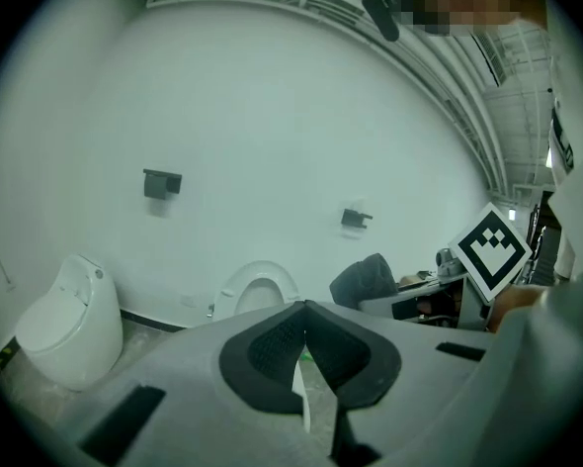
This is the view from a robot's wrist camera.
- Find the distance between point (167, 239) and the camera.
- Roughly 725 mm
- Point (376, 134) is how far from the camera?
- Roughly 847 mm
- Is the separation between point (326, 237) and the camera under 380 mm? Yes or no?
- No
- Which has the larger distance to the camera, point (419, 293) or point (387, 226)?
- Point (387, 226)
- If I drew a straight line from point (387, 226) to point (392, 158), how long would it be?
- Roughly 526 mm
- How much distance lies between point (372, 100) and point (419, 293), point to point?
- Roughly 1308 mm
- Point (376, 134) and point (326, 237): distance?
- Roughly 836 mm
